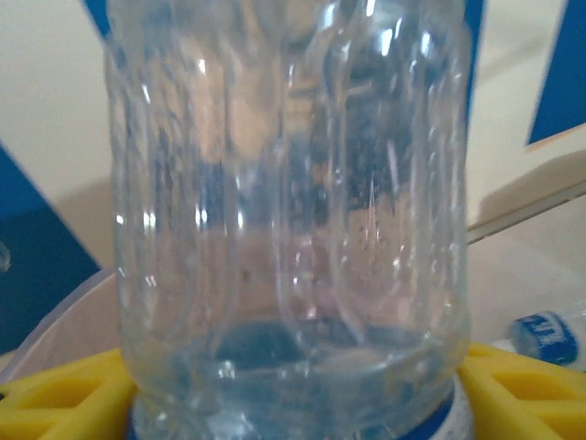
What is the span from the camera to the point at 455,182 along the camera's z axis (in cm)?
57.9

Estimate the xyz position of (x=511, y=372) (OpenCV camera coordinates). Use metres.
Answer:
(0.043, 0.030, 0.070)

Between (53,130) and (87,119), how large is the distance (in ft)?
0.107

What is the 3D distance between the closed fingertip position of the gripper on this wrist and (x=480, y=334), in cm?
49.9

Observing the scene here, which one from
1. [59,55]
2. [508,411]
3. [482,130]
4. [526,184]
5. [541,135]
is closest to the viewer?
[508,411]

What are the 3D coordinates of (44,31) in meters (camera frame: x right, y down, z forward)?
(-0.208, -0.157, 0.298)

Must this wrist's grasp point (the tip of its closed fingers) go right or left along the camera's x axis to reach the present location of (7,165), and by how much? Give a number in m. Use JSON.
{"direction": "left", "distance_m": 0.278}

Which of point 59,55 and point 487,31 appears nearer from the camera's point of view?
point 59,55

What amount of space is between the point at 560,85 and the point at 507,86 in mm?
108

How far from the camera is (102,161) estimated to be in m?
0.374

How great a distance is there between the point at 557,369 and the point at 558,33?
0.586 m

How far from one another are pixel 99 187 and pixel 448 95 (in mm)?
450

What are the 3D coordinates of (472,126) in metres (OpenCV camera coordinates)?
(0.264, -0.137, 0.526)

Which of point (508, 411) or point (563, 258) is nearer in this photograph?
point (508, 411)

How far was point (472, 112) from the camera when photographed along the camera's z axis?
510 mm

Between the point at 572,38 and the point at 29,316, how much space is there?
2.659 ft

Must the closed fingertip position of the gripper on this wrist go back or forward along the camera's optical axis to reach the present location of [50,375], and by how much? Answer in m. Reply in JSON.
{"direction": "back", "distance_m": 0.023}

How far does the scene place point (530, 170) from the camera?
0.630 metres

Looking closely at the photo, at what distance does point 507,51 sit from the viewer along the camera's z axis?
0.471m

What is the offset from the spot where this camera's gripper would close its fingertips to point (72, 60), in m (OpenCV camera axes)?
(-0.197, -0.176, 0.222)

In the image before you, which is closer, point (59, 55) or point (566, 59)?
point (59, 55)

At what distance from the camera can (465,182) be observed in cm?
59.0

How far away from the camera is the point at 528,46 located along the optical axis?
18.79 inches

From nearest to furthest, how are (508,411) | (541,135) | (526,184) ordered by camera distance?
(508,411), (541,135), (526,184)

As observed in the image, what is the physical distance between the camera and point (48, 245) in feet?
1.322

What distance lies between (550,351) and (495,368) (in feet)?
1.467

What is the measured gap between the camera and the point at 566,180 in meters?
0.684
